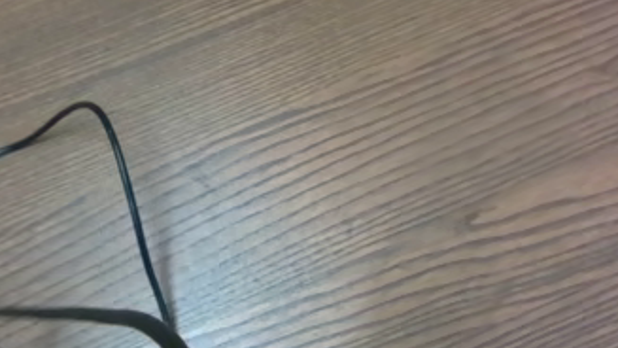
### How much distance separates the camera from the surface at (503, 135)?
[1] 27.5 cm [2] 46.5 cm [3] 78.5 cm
2

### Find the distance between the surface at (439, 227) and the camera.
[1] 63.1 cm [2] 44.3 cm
2

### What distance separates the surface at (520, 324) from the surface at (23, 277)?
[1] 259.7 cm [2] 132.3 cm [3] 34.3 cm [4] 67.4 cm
3

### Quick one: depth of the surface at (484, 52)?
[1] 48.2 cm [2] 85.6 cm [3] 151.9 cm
1

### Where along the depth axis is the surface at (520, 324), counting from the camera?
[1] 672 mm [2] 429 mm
2

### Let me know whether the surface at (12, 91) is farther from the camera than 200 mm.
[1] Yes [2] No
1

